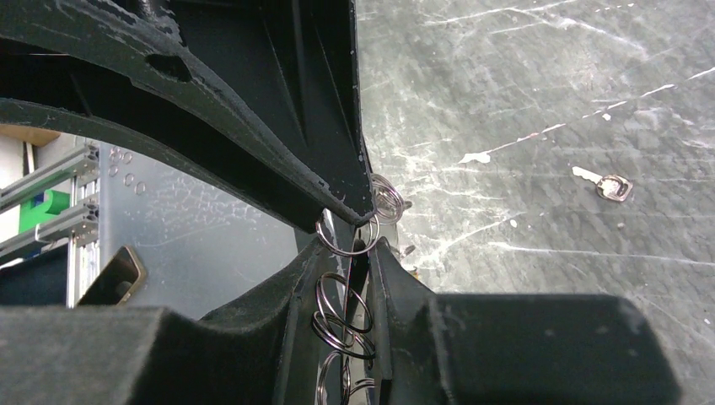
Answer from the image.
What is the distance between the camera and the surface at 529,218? About 0.376 meters.
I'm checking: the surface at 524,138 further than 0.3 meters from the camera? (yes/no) Yes
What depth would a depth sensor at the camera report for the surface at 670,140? Around 0.343 meters.
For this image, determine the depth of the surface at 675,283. 0.319 meters or so.
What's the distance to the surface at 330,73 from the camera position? 0.125 meters or so.
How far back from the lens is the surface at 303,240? 0.467 meters, roughly.
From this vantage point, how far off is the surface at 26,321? Around 0.033 meters.
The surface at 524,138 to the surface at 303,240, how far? Best guess: 0.286 meters.
